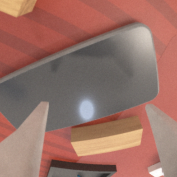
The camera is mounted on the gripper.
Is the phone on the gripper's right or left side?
Left for the phone.
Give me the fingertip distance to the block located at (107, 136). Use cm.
Around 5.7 centimeters to the block located at (107, 136).
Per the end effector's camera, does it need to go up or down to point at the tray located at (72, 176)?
Down, toward the tray.
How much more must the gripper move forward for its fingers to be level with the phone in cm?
It's 2.2 centimeters.
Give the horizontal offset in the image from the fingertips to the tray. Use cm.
Close to 1.5 centimeters left.
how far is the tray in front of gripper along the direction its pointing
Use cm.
The tray is 3.5 centimeters ahead.
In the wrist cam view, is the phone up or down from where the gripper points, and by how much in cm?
0.7 centimeters up relative to the gripper axis.
